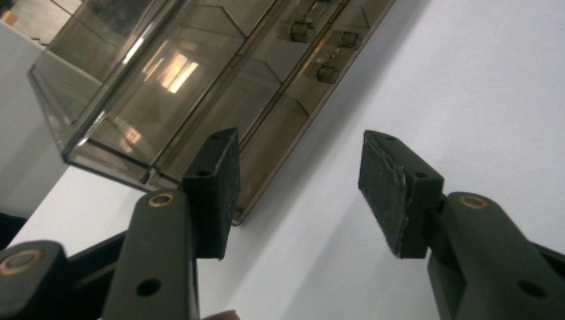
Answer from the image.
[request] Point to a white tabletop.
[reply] x=467, y=86
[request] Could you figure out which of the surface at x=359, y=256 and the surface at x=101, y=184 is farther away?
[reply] the surface at x=101, y=184
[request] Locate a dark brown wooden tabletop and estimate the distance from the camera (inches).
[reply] not visible
